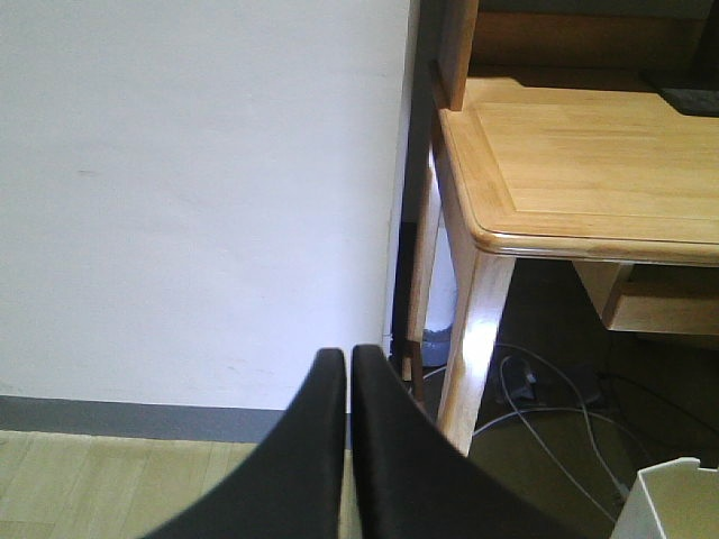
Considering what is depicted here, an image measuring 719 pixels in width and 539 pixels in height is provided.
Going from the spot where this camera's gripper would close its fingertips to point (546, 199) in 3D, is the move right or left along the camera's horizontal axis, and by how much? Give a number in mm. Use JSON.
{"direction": "right", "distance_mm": 196}

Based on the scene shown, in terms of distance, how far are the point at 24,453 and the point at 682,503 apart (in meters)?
1.155

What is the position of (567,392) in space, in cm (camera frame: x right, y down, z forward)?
(51.9, 34.8, 132.2)

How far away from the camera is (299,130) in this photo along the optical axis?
76.4cm

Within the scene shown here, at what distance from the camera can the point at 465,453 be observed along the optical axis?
0.721 meters

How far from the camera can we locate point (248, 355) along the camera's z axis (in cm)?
101.9

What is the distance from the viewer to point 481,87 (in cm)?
82.3

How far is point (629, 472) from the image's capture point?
1.151m

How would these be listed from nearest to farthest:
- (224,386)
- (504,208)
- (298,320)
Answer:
(504,208)
(298,320)
(224,386)

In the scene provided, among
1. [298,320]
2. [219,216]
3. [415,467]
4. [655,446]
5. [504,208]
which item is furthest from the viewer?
[655,446]

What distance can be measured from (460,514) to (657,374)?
153.8cm

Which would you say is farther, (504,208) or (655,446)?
(655,446)

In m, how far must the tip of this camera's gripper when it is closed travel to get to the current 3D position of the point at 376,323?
0.851

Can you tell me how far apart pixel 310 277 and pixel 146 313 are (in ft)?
0.989

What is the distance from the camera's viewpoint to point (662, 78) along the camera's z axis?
850mm

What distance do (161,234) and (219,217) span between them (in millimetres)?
102

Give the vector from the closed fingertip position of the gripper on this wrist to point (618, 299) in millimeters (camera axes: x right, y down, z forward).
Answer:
(264, 23, 427)

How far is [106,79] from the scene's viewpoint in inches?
28.85

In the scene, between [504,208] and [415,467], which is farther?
[504,208]

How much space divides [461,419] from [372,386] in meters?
0.628

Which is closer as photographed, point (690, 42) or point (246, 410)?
point (690, 42)

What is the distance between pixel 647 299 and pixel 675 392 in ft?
3.202

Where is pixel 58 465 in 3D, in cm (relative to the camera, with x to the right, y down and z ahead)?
(-57.2, 43.7, 111.1)

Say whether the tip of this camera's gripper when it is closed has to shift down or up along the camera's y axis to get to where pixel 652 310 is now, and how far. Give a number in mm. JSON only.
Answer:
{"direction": "down", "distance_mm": 33}

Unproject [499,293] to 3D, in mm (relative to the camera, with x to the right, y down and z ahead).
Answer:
(152, 48, 557)

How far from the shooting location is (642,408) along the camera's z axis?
1.290 meters

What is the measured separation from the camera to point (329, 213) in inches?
33.02
